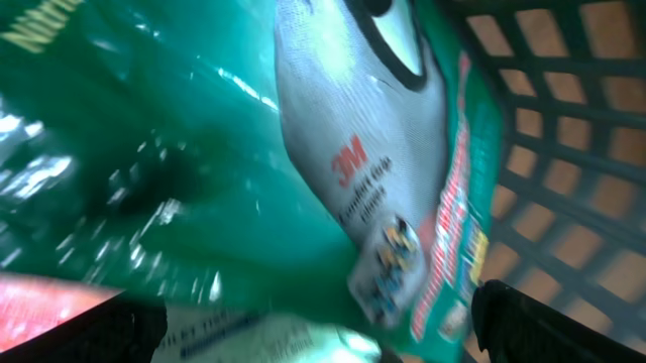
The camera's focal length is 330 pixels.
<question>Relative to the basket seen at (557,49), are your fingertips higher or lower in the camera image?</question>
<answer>Lower.</answer>
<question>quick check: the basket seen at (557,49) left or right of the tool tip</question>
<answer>Right.</answer>
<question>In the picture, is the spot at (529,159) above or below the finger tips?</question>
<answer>Above.</answer>
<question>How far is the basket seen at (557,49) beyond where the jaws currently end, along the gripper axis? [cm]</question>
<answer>7.3 centimeters.</answer>
